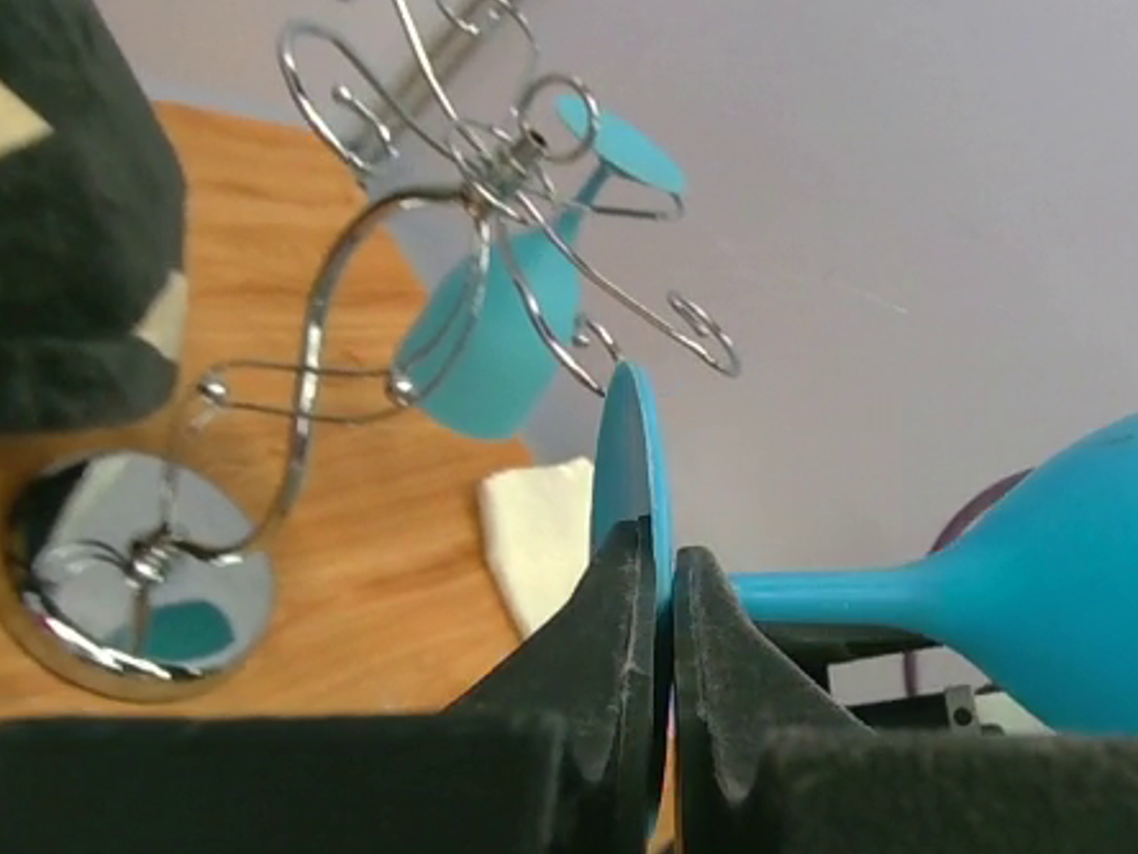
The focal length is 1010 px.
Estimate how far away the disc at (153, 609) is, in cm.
50.9
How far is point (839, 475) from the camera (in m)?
0.846
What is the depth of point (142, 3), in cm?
73.4
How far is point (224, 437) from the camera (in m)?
0.648
